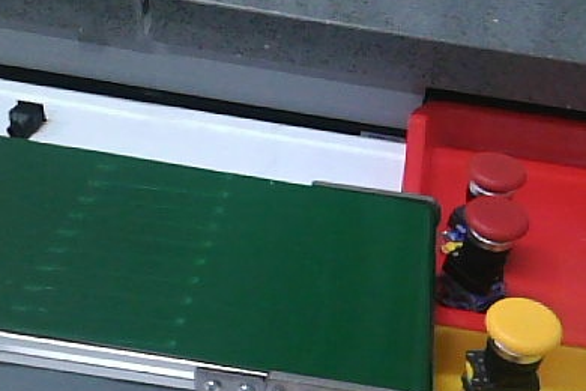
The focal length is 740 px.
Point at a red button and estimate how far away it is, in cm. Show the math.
Position in the image: (495, 170)
Endpoints: (471, 172), (525, 172)
Size in pixels = 525 − 471 = 54 px
Physical size ≈ 3.4 cm
Depth = focal length × physical size / size in pixels = 740 × 3.4 / 54 = 46.6 cm
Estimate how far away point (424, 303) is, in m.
0.384
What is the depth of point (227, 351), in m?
0.348
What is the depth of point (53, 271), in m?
0.374
